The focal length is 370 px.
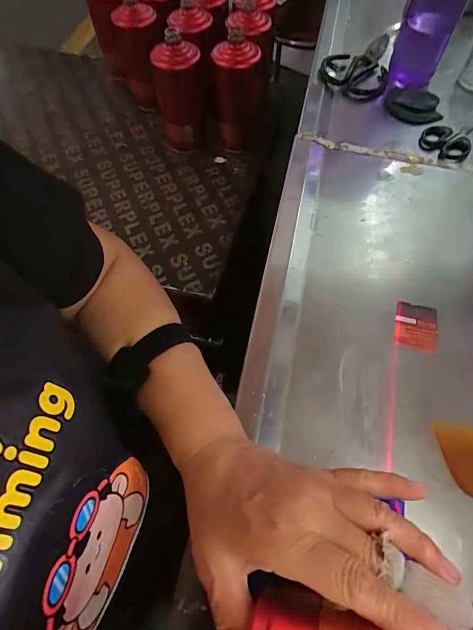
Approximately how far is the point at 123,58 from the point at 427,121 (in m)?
0.526

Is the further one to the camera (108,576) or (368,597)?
(108,576)

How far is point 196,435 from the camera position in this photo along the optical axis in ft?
0.822

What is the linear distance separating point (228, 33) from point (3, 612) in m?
0.683

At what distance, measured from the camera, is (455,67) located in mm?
548

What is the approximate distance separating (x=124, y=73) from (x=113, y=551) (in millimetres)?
765

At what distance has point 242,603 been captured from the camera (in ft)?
0.628

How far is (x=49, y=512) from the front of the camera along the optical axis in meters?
0.191

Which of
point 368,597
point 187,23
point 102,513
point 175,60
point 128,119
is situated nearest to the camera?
point 368,597

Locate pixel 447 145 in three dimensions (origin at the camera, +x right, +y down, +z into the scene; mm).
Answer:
(276, -222, 485)

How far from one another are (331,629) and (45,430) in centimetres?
17.3

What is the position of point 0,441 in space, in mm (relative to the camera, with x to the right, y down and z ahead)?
(-113, 61, 178)

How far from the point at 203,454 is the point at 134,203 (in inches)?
20.52

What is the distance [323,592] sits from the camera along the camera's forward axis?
0.581ft

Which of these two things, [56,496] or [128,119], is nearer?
[56,496]

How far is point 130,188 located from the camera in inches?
26.16

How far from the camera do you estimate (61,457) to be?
0.201m

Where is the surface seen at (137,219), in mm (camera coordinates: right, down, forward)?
(-169, -163, 634)

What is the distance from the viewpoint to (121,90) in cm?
75.4

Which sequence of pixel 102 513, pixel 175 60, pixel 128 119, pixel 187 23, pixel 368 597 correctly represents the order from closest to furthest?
pixel 368 597
pixel 102 513
pixel 175 60
pixel 187 23
pixel 128 119

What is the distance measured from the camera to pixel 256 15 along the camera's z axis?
52.9 cm

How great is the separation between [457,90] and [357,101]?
153mm

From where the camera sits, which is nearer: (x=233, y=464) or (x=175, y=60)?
(x=233, y=464)
